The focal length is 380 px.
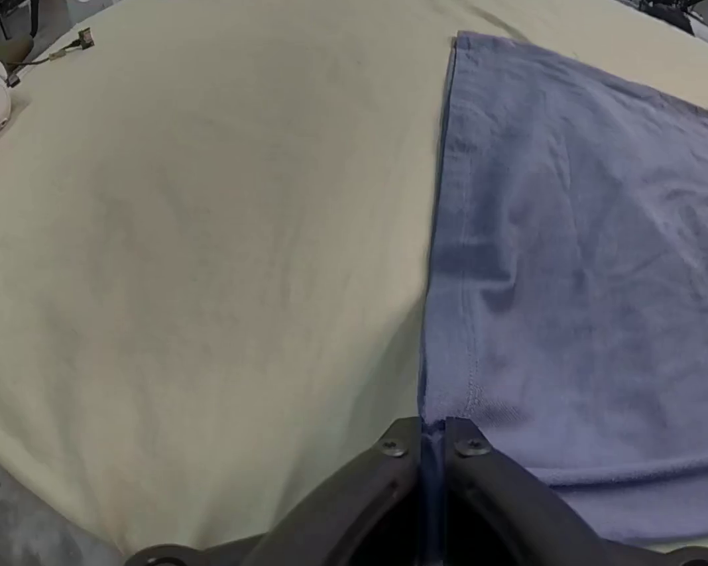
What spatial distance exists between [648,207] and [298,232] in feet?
0.82

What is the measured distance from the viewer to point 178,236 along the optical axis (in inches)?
8.38

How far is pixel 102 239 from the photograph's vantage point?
8.45 inches

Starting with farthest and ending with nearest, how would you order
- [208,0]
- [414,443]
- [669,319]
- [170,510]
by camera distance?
[208,0] → [669,319] → [170,510] → [414,443]

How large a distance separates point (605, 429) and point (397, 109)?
261 millimetres

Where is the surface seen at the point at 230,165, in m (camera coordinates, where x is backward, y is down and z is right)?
(-0.243, -0.078, -0.087)

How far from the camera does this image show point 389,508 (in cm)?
7.4

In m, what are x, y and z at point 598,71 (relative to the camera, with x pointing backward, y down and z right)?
(-0.331, -0.254, 0.281)

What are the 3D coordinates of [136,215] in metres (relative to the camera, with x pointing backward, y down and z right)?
(-0.223, -0.041, -0.145)

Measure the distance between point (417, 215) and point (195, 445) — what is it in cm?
17.0

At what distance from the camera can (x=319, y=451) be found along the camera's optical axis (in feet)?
0.50

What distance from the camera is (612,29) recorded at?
451mm

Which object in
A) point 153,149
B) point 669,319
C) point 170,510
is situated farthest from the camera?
point 153,149

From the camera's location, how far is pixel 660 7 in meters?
1.40

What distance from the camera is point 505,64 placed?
0.32 m

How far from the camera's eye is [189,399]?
16.4 cm

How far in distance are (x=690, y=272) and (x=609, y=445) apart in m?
0.15

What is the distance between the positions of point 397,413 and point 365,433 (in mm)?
17

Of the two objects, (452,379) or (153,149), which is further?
(153,149)

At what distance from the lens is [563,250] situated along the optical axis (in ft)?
0.64

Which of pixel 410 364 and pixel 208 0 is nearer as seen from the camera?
pixel 410 364

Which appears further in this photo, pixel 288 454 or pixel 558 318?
pixel 558 318

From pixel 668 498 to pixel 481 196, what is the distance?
20.3 centimetres
